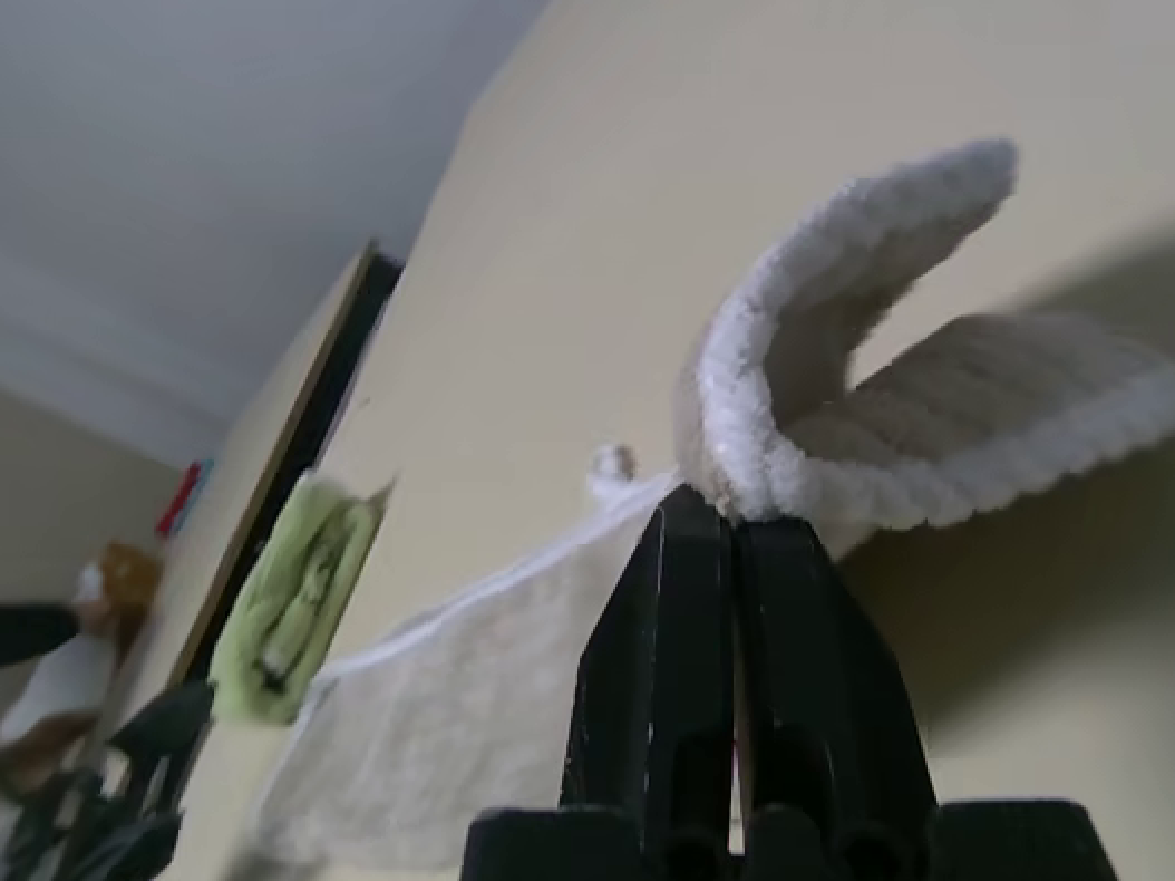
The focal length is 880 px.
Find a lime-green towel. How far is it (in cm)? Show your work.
Location: (288, 610)
Edge pixels: (241, 720), (338, 489)
Size in pixels = √((338 - 241)² + (720 - 489)²) = 251 px
Real size ≈ 17.3 cm
Depth = focal length × real size / size in pixels = 880 × 17.3 / 251 = 60.7 cm
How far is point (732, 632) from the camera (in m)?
0.096
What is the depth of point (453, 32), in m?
1.584
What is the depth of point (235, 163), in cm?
190.4
